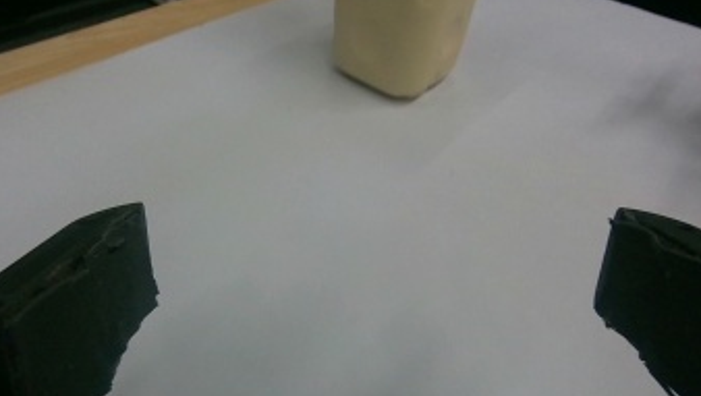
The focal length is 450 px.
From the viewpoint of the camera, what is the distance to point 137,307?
0.259 feet

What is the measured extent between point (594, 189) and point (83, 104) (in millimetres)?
352

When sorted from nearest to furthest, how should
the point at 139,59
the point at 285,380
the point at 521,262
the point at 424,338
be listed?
the point at 285,380, the point at 424,338, the point at 521,262, the point at 139,59

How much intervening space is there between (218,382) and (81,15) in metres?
1.970

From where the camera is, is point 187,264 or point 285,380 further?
point 187,264

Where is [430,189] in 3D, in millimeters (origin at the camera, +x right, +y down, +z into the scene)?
(50, -5, 285)

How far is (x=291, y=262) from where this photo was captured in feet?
0.768

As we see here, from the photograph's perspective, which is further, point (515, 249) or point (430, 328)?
point (515, 249)

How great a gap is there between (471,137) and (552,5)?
0.291 meters

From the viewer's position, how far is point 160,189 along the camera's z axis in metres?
0.259

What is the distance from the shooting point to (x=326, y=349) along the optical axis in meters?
0.203

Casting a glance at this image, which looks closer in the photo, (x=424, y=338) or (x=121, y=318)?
(x=121, y=318)

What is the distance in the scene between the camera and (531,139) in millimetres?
332

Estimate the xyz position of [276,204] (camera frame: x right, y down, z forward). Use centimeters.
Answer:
(-4.3, 0.4, 26.1)

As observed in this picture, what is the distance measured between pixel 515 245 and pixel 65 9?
2048 mm

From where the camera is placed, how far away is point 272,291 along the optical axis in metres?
0.220

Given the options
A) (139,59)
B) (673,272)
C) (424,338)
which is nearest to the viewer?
(673,272)

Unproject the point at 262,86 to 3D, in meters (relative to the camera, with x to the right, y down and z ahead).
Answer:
(-0.068, -0.086, 0.345)

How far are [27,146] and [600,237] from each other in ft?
1.162

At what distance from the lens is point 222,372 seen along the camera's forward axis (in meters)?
0.190

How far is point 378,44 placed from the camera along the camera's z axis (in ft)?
1.054

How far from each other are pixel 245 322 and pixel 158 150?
13.8 centimetres

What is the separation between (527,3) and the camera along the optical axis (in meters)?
0.511
